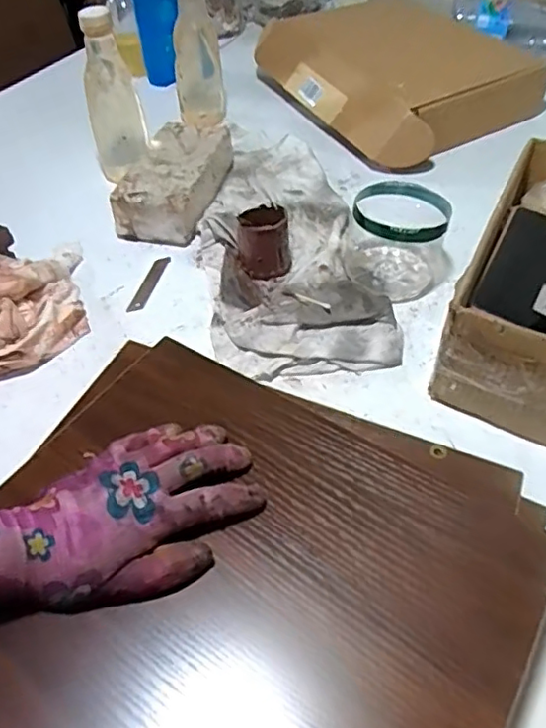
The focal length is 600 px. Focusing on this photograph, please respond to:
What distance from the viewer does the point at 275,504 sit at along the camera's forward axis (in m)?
0.43

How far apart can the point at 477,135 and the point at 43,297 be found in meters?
0.68

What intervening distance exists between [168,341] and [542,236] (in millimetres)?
411

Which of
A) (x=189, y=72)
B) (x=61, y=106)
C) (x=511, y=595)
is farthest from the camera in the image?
(x=61, y=106)

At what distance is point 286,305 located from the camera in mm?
672

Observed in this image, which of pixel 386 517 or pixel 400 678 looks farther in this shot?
pixel 386 517

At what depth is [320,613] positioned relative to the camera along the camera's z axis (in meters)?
0.38

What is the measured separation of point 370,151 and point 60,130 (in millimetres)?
854

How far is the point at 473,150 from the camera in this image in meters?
0.91

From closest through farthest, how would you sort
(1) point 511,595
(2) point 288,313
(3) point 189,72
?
1. (1) point 511,595
2. (2) point 288,313
3. (3) point 189,72

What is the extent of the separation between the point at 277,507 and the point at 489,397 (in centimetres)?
24.3

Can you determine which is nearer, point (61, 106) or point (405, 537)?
point (405, 537)

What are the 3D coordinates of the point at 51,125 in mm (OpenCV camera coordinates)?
(-520, -560, 1348)

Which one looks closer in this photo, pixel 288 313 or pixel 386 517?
pixel 386 517

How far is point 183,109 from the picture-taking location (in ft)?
3.26

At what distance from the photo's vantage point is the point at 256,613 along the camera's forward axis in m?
0.38

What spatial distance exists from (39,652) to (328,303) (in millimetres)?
416

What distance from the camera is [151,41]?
1034mm

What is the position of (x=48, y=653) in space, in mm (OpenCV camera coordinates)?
(-134, 172, 361)

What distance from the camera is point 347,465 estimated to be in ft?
1.47

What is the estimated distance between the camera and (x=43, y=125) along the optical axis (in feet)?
4.39

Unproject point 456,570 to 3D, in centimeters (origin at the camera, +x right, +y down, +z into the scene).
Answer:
(11.6, 13.0, 39.7)

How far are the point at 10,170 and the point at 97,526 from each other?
4.262 feet
